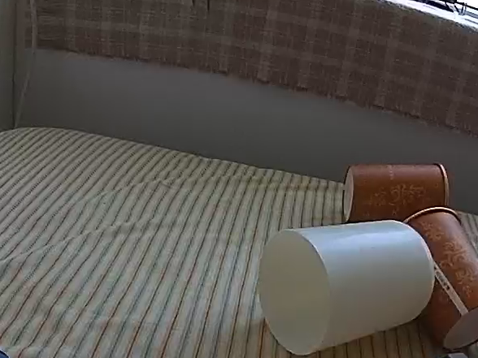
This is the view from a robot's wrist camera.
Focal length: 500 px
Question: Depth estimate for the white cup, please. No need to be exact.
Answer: 25 cm

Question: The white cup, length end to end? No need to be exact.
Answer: 11 cm

